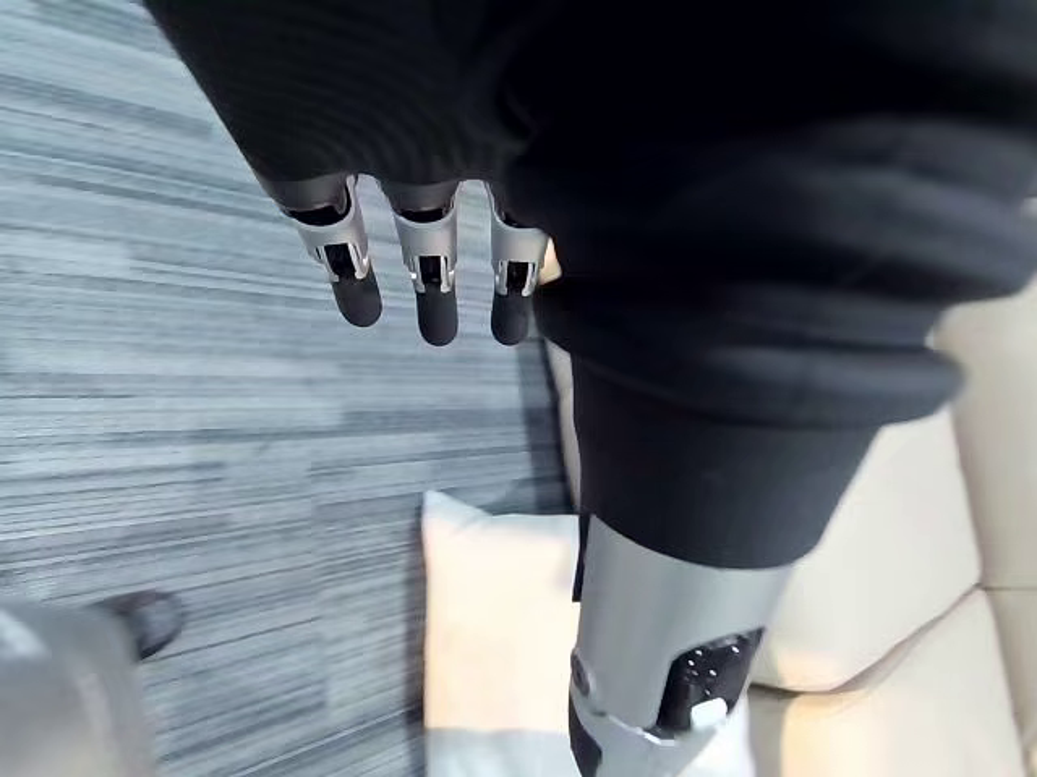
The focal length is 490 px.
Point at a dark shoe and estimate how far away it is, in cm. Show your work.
Location: (153, 615)
Edges: (129, 592), (169, 641)
Size in the image = sqrt((169 - 129)**2 + (641 - 592)**2) = 63 px
Actual size ~ 6.2 cm
Distance from the camera = focal length * actual size / size in the image = 490 * 6.2 / 63 = 48.2 cm
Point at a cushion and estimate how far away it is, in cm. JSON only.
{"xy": [503, 614], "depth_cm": 64.9}
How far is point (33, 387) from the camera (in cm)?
47.2
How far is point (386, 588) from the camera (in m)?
0.603
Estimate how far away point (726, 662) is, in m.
0.079
